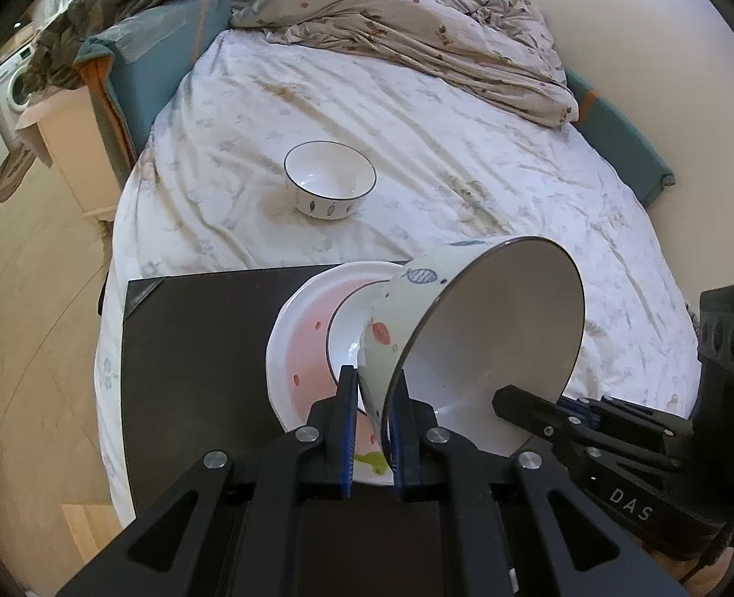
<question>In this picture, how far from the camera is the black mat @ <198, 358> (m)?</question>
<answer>0.244m</answer>
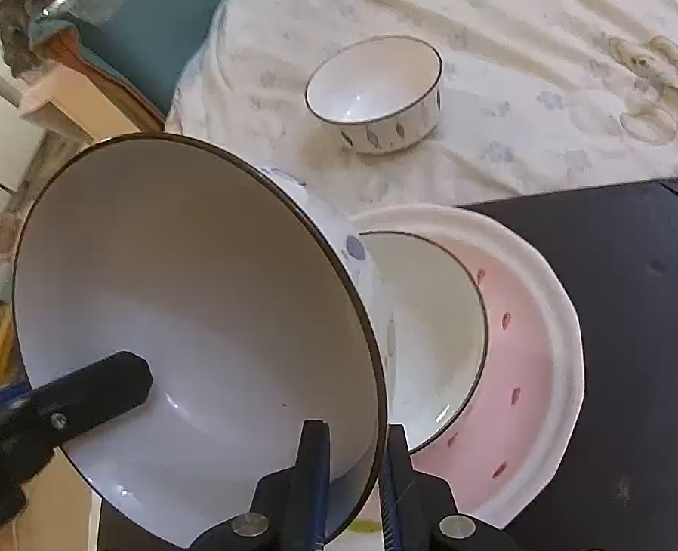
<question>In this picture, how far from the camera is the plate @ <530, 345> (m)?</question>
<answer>0.222m</answer>
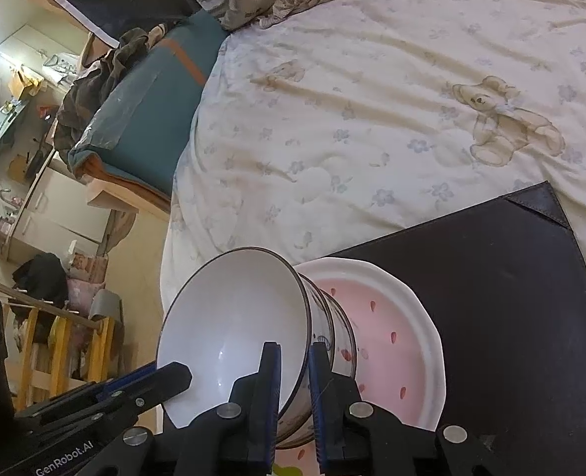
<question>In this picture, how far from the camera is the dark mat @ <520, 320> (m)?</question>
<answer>0.174m</answer>
